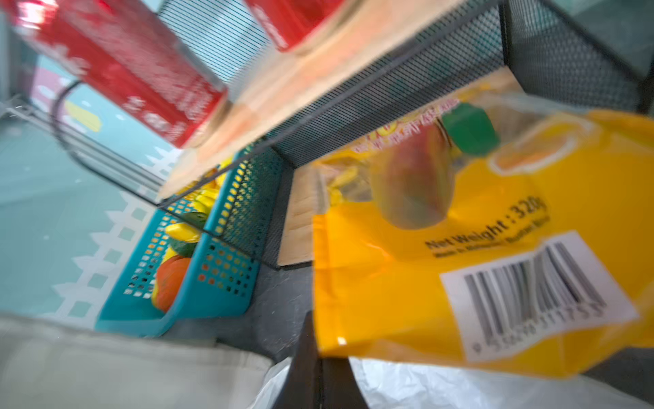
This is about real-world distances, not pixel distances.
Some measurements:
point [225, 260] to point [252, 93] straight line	7 inches
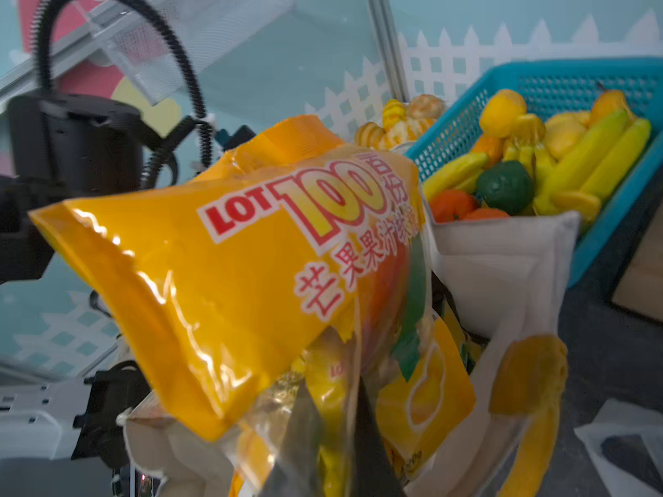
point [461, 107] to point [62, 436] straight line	26 inches
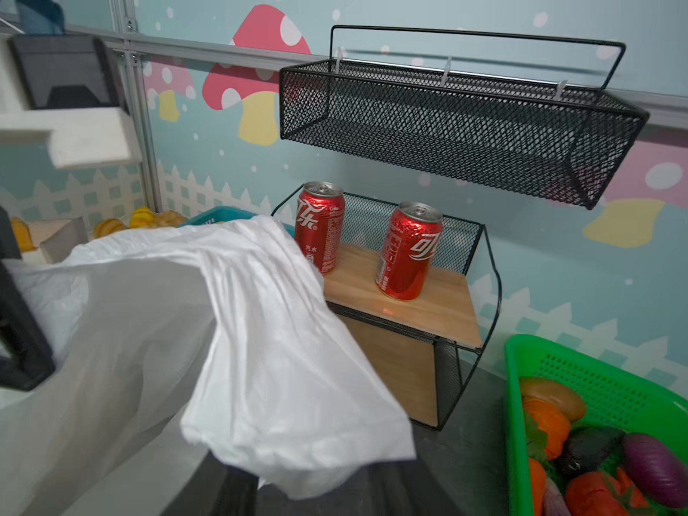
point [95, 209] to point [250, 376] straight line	34 inches
